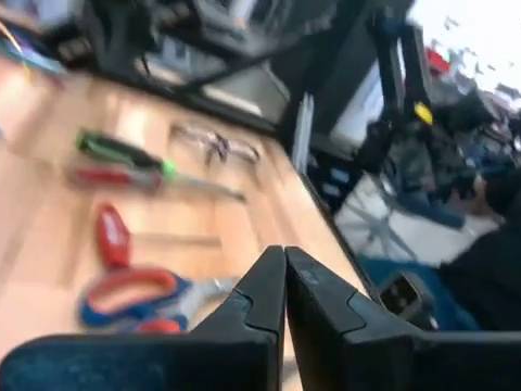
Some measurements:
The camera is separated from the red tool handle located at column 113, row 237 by twenty-nine centimetres.
